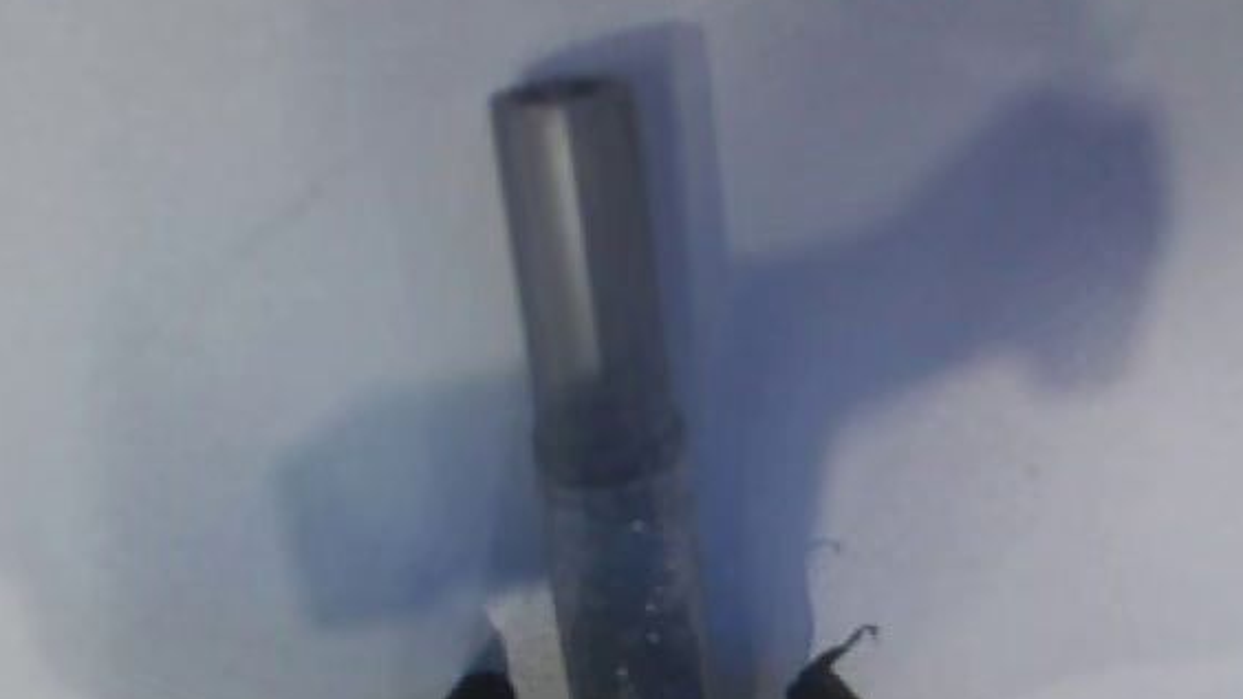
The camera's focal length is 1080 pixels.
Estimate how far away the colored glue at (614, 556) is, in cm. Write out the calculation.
Physical span ≈ 1.4 cm
Edge pixels: (549, 564), (691, 547)
Span in pixels = √((691 − 549)² + (564 − 547)²) = 143 px
Distance = focal length × physical span / span in pixels = 1080 × 1.4 / 143 = 10.6 cm
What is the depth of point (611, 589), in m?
0.10
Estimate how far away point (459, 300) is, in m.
0.10
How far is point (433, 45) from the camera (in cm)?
8.6
